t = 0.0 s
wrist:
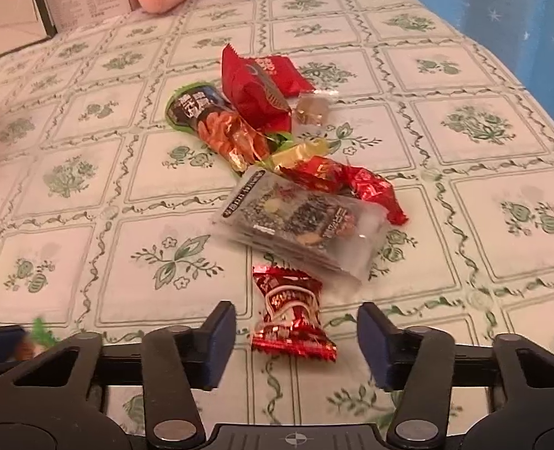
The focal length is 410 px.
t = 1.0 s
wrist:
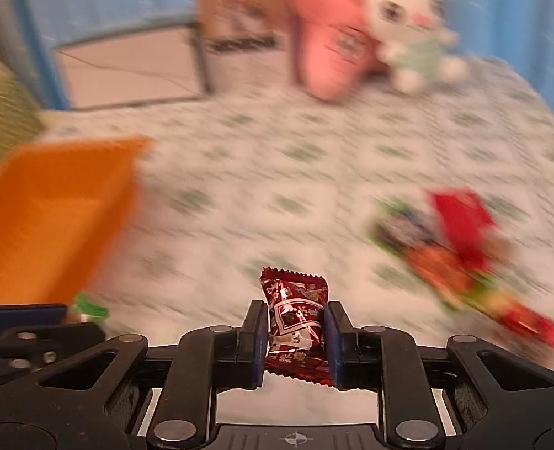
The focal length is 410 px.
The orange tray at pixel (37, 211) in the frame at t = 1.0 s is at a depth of 44.8 cm.
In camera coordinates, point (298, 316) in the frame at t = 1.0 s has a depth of 13.2 cm.
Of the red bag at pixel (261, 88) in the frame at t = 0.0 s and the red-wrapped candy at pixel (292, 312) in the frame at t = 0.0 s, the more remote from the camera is the red bag.
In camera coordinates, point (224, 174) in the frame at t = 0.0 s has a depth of 25.9 cm.
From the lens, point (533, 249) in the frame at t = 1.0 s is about 30.3 cm away.
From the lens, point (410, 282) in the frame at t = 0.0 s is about 19.1 cm away.
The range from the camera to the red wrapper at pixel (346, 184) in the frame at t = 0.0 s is 21.4 cm.
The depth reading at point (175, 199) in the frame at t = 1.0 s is 42.5 cm.
